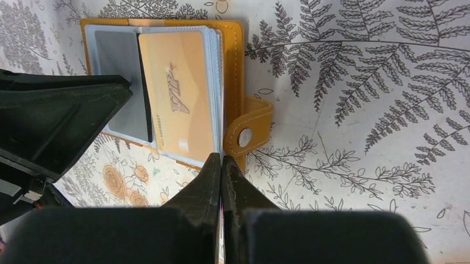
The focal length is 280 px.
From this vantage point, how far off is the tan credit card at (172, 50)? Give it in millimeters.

Looks like 175 millimeters.

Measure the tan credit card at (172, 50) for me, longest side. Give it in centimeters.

My estimate is 8.5 centimeters.

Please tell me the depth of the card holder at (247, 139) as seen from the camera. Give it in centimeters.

14.9 centimeters from the camera.

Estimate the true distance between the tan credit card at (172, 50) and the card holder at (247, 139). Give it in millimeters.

That's roughly 75 millimeters.

